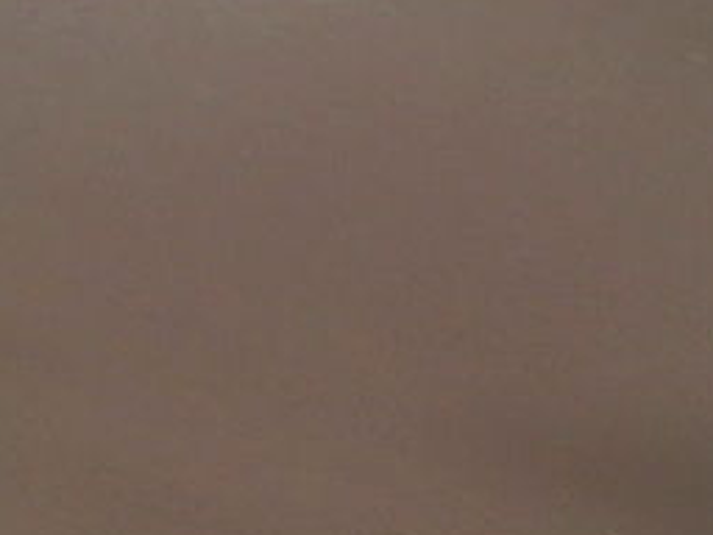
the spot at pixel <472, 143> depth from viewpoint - 48cm
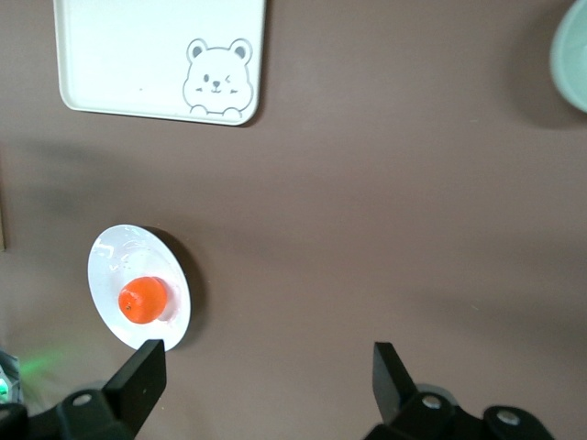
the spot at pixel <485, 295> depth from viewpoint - 41cm
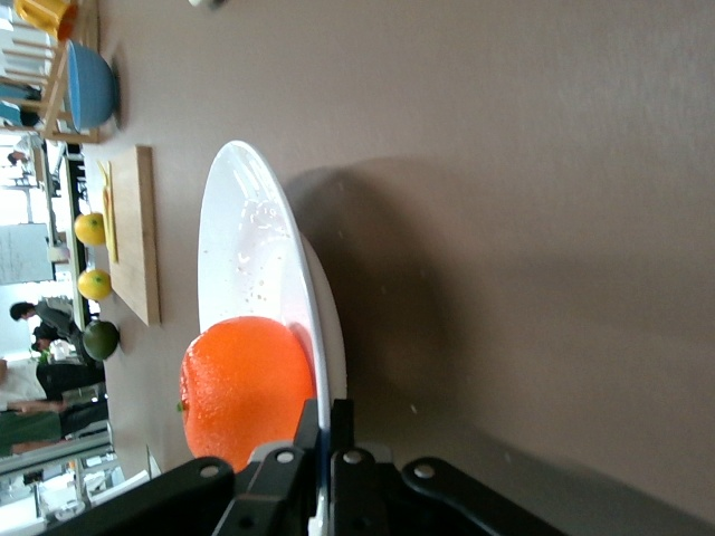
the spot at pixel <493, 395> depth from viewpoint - 16cm
